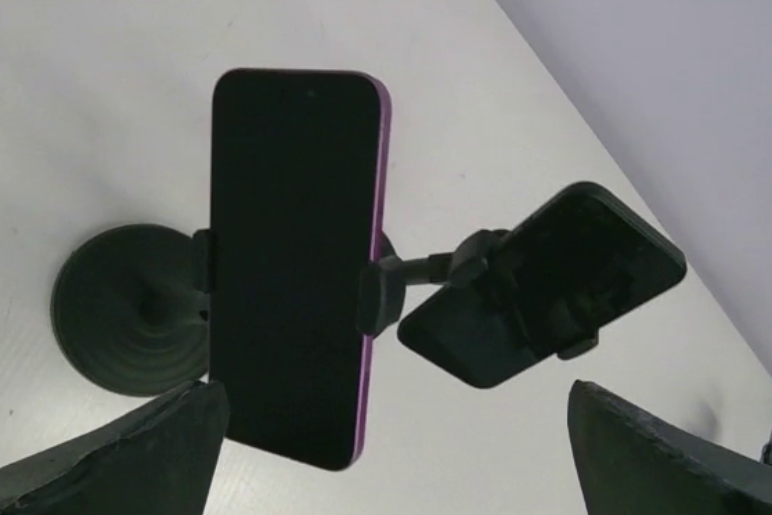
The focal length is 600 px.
### How far should you strafe to line up with the purple-edged phone at <295, 266> in mm?
left 38 millimetres

